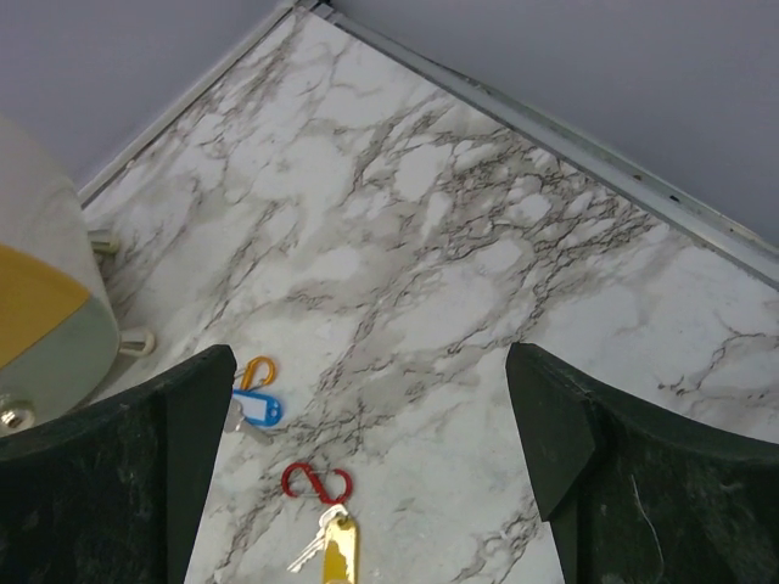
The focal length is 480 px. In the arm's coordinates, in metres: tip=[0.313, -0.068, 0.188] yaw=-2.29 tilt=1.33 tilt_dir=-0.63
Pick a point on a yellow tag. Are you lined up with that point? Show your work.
Yellow tag: at (338, 550)
Where the gripper would land if it went straight down: (470, 433)
Gap right in the image ≈ -0.087 m
Gap up in the image ≈ -0.066 m
Image right, in the arm's axes = (cos(yaw), sin(yaw)) = (cos(-2.29), sin(-2.29)) = (-0.659, -0.752)
Image up, in the arm's axes = (-sin(yaw), cos(yaw)) = (0.752, -0.659)
Move = gap right * image right + gap up * image up = -0.087 * (-0.659, -0.752) + (-0.066) * (0.752, -0.659) = (0.008, 0.109) m
New position = tip + move = (0.313, -0.068) + (0.008, 0.109) = (0.321, 0.041) m
Distance to move = sqrt(0.008^2 + 0.109^2) = 0.109 m
Lined up (within 0.02 m)? 0.109 >= 0.02, so no
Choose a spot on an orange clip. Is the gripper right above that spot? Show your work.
Orange clip: at (256, 371)
Where the gripper would land if it went straight down: (470, 433)
Gap right in the image ≈ -0.157 m
Gap up in the image ≈ 0.054 m
Image right, in the arm's axes = (cos(yaw), sin(yaw)) = (cos(-2.29), sin(-2.29)) = (-0.659, -0.752)
Image up, in the arm's axes = (-sin(yaw), cos(yaw)) = (0.752, -0.659)
Move = gap right * image right + gap up * image up = -0.157 * (-0.659, -0.752) + 0.054 * (0.752, -0.659) = (0.144, 0.082) m
New position = tip + move = (0.313, -0.068) + (0.144, 0.082) = (0.457, 0.014) m
Distance to move = sqrt(0.144^2 + 0.082^2) = 0.166 m
Lined up (within 0.02 m)? 0.166 >= 0.02, so no
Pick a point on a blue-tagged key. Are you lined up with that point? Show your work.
Blue-tagged key: at (258, 411)
Where the gripper would land if it went straight down: (470, 433)
Gap right in the image ≈ -0.151 m
Gap up in the image ≈ 0.023 m
Image right, in the arm's axes = (cos(yaw), sin(yaw)) = (cos(-2.29), sin(-2.29)) = (-0.659, -0.752)
Image up, in the arm's axes = (-sin(yaw), cos(yaw)) = (0.752, -0.659)
Move = gap right * image right + gap up * image up = -0.151 * (-0.659, -0.752) + 0.023 * (0.752, -0.659) = (0.117, 0.098) m
New position = tip + move = (0.313, -0.068) + (0.117, 0.098) = (0.430, 0.030) m
Distance to move = sqrt(0.117^2 + 0.098^2) = 0.153 m
Lined up (within 0.02 m)? 0.153 >= 0.02, so no
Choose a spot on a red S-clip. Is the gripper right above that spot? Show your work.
Red S-clip: at (315, 484)
Where the gripper would land if it went straight down: (470, 433)
Gap right in the image ≈ -0.102 m
Gap up in the image ≈ -0.027 m
Image right, in the arm's axes = (cos(yaw), sin(yaw)) = (cos(-2.29), sin(-2.29)) = (-0.659, -0.752)
Image up, in the arm's axes = (-sin(yaw), cos(yaw)) = (0.752, -0.659)
Move = gap right * image right + gap up * image up = -0.102 * (-0.659, -0.752) + (-0.027) * (0.752, -0.659) = (0.047, 0.094) m
New position = tip + move = (0.313, -0.068) + (0.047, 0.094) = (0.360, 0.026) m
Distance to move = sqrt(0.047^2 + 0.094^2) = 0.105 m
Lined up (within 0.02 m)? 0.105 >= 0.02, so no
